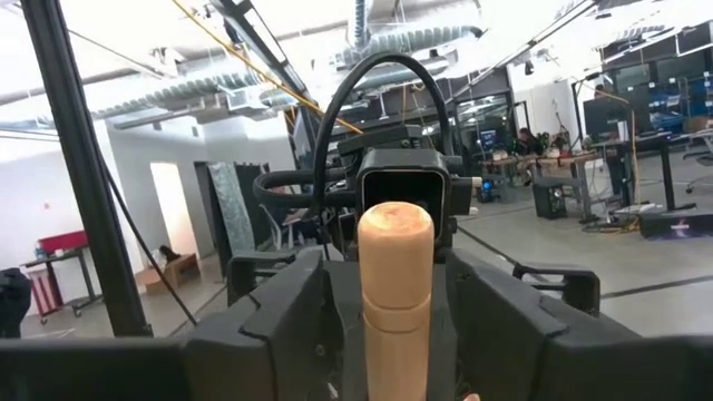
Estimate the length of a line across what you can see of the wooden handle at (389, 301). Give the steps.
Physical size ≈ 1.6 cm
Endpoints: (363, 301), (430, 301)
Apparent size = 430 − 363 = 67 px
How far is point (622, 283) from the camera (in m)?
2.842
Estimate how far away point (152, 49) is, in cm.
425.4
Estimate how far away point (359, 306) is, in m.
0.148
